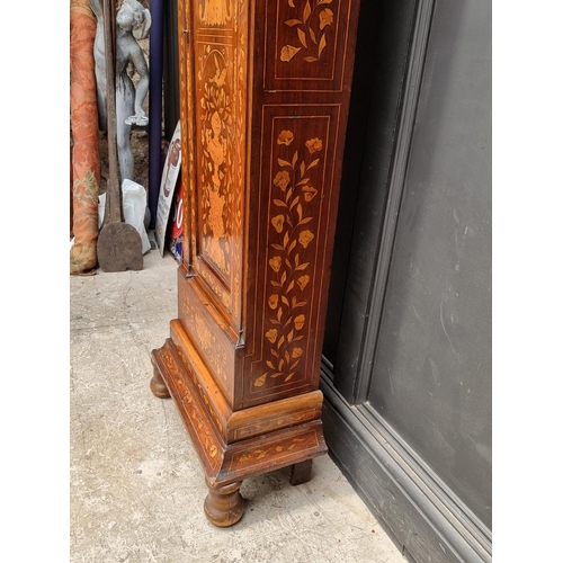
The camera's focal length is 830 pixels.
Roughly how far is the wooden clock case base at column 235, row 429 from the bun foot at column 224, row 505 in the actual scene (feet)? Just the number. 0.6
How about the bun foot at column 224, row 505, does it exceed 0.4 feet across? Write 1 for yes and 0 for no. 0
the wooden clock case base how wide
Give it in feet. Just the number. 1.5
